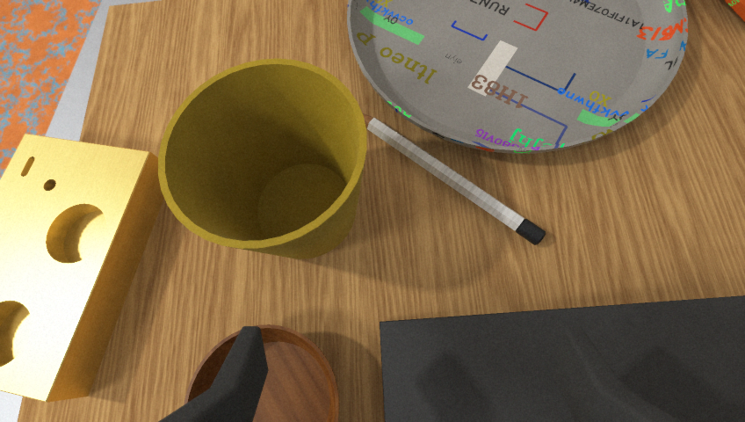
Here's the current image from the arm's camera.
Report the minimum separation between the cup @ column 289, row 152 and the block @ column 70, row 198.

0.053 meters

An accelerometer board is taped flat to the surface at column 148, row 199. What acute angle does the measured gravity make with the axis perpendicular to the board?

90°

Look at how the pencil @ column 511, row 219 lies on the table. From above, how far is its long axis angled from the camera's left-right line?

40°

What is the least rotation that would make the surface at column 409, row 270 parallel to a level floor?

0°

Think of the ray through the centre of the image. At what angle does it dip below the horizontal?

70°

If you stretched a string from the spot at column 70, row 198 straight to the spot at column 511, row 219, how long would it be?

0.241 meters

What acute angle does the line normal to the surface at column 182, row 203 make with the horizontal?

11°

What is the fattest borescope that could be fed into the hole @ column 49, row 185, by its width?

0.007 meters

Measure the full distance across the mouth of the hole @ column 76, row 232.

0.033 meters

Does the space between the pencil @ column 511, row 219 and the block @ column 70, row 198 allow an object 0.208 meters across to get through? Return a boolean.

false

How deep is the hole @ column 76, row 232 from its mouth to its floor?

0.012 meters

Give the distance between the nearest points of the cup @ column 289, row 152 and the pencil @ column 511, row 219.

0.030 meters

